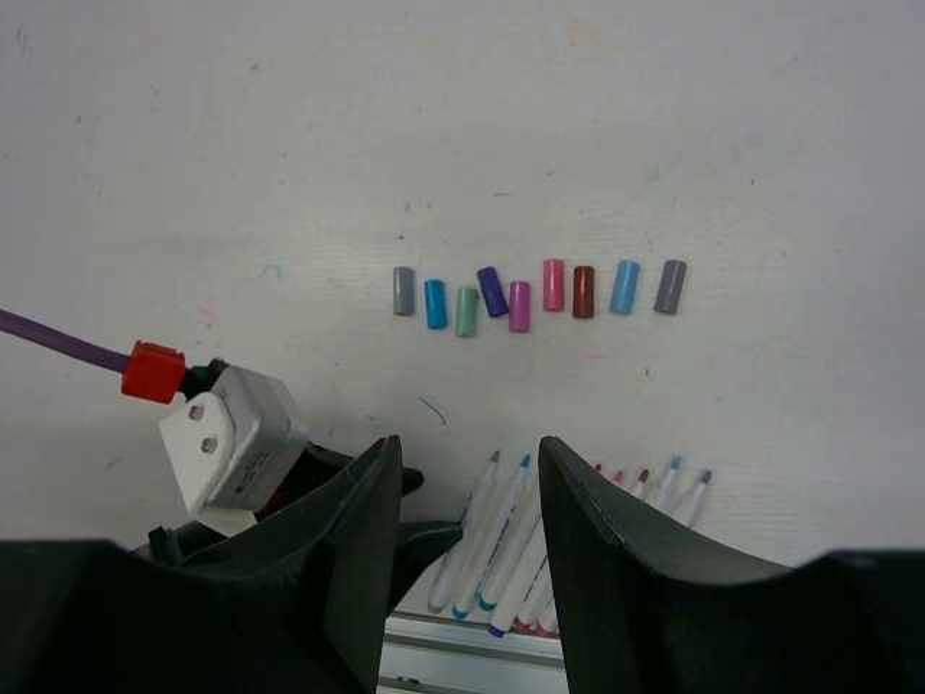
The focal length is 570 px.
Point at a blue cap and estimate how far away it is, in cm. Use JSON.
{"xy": [493, 292], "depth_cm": 35.1}
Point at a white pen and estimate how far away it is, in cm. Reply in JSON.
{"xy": [682, 505], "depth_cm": 32.5}
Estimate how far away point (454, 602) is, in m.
0.364
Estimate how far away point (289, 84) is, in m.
0.396
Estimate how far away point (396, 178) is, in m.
0.376
